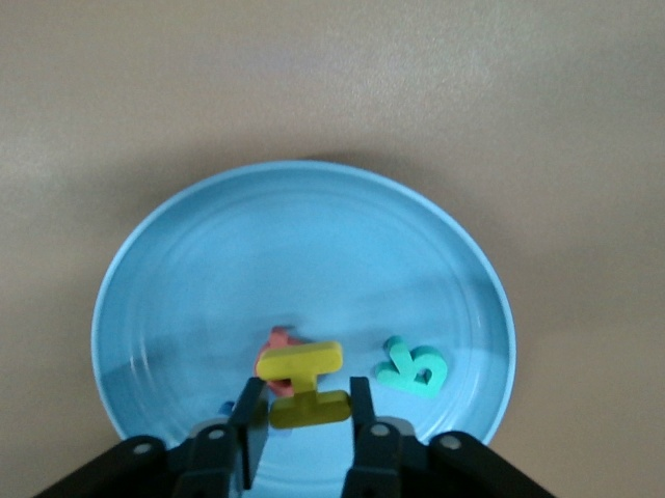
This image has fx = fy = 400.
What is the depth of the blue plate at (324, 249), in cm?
17.7
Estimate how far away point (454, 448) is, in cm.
10.5
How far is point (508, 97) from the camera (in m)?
0.175
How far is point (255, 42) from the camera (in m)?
0.169
